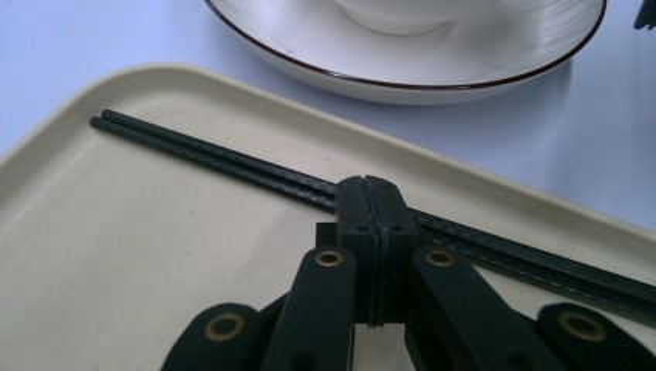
> Along the viewing direction, how far away is the chopsticks at pixel [217, 155]?
4.7 inches
> Check if the spot at pixel [580, 248] is closer to camera than the spot at pixel [398, 127]. Reply YES or NO.
YES
> How far back from the lens is the spot at pixel [517, 257]?
3.8 inches
> For the spot at pixel [64, 108] and the spot at pixel [605, 34], whose distance to the camera is larger?
the spot at pixel [605, 34]
> Quick sanity check: the spot at pixel [149, 104] more than 12 inches out from the camera? Reply YES or NO.
NO
